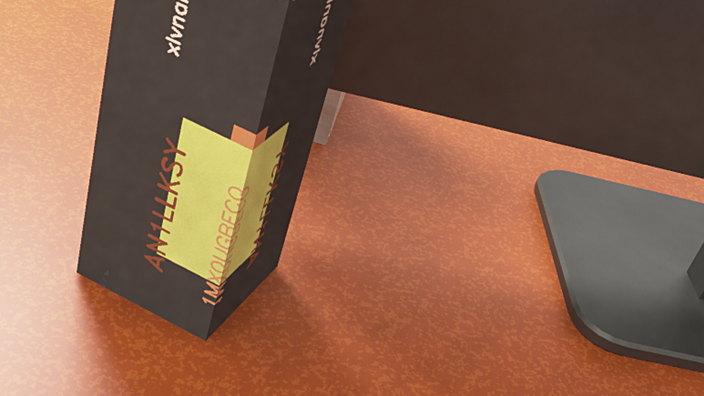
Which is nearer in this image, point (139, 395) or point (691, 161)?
point (139, 395)

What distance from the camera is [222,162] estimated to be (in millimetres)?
384

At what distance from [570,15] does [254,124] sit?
195 mm

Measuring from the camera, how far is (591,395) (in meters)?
0.470

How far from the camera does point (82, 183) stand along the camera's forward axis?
50.2 centimetres

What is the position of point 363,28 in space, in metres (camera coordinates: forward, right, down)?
(0.486, 0.006, -0.085)

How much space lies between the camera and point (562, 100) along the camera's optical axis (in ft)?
1.668

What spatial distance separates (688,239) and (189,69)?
365mm

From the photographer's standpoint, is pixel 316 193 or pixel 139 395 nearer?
pixel 139 395

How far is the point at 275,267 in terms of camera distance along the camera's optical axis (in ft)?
1.590

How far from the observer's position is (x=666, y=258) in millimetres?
576

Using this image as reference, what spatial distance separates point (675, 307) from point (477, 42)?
0.615 feet

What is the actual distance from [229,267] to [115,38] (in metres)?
0.107

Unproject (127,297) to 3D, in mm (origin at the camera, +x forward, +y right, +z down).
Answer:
(438, -102, 45)

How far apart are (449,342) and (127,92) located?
0.653 feet

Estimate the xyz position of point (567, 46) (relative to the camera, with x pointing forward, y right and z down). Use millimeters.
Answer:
(491, 110, -77)

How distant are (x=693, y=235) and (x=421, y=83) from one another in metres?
0.225

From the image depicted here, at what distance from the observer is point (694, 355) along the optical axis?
0.503 m

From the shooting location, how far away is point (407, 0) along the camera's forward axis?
18.81 inches

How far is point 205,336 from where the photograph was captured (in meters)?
0.429
